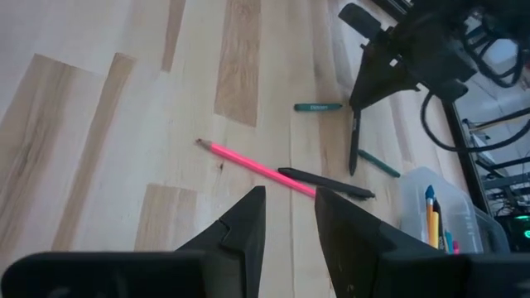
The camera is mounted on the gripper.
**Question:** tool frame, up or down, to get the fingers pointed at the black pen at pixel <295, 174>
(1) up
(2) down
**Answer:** (2)

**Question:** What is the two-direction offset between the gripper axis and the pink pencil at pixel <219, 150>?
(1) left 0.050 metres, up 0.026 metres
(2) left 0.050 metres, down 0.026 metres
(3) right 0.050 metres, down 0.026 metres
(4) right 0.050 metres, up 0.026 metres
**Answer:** (2)

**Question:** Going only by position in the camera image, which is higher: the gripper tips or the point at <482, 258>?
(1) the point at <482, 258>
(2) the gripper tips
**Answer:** (2)

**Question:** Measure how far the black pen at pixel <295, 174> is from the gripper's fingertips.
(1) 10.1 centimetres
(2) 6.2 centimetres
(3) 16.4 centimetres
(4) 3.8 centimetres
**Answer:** (3)

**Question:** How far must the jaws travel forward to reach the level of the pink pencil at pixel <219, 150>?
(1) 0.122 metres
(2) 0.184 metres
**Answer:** (1)

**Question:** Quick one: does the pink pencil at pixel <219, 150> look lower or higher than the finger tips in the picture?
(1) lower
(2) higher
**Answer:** (2)

